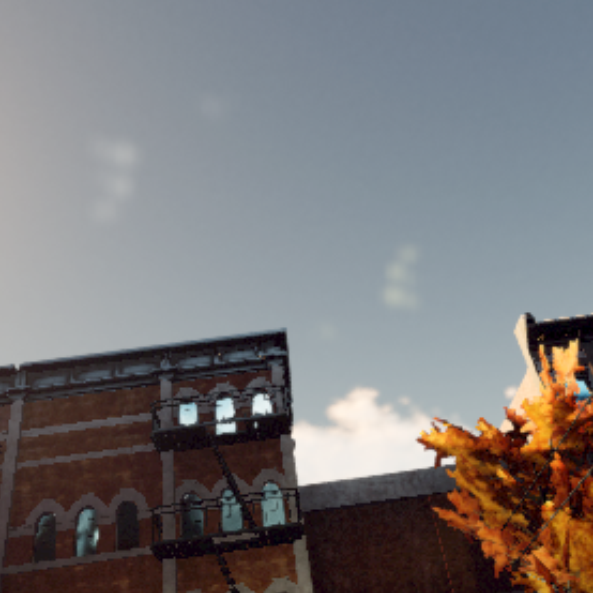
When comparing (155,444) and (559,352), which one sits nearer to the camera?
(559,352)

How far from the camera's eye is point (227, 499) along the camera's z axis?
1725 cm

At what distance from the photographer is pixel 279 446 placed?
17786mm

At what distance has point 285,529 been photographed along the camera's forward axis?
15608 mm

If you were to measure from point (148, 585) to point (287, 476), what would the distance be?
396cm

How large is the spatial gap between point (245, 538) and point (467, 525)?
240 inches

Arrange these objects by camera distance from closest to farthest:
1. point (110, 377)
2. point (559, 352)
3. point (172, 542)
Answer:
point (559, 352) < point (172, 542) < point (110, 377)

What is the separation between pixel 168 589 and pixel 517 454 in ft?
28.5

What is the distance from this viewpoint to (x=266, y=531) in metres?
16.6

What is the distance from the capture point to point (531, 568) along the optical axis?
10514mm

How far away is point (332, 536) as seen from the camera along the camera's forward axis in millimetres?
18975

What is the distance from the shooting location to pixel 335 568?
730 inches

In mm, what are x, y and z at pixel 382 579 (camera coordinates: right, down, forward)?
(2147, 7156, 18366)

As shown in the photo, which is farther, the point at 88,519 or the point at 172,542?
the point at 88,519

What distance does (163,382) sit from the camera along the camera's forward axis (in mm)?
18705

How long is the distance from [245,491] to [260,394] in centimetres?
265

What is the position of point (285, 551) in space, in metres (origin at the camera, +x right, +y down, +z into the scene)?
(-0.29, 5.80, 16.41)

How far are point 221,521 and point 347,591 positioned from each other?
156 inches

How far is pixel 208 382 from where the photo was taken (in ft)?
61.8

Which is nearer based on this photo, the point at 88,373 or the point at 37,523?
the point at 37,523

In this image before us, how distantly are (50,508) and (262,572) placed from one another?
541 cm

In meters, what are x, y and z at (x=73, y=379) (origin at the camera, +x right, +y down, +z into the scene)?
(-6.18, 2.24, 18.99)

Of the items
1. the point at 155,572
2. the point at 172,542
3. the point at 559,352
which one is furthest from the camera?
the point at 155,572
